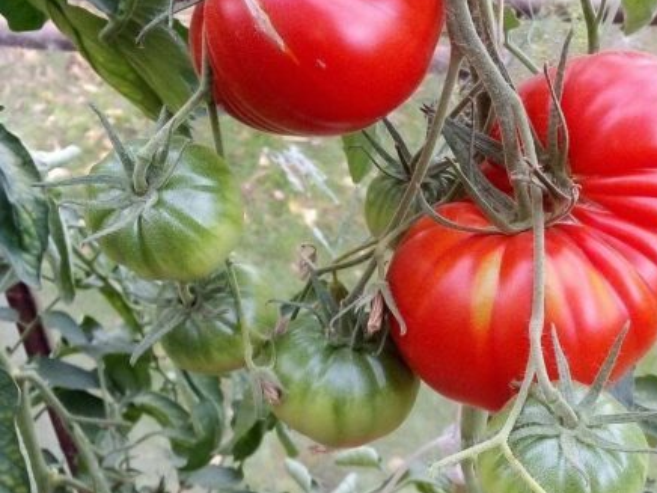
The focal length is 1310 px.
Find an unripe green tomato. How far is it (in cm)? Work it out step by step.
Pixel: (564, 469)
Endpoints: (482, 489), (648, 450)
Size in the image = sqrt((648 - 482)^2 + (489 - 450)^2) = 171 px
Real size ≈ 4.9 cm
Distance from the camera = focal length * real size / size in the image = 1310 * 4.9 / 171 = 37.5 cm
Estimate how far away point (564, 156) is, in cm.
40.8
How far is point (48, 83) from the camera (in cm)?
83.7
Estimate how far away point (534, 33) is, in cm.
63.5
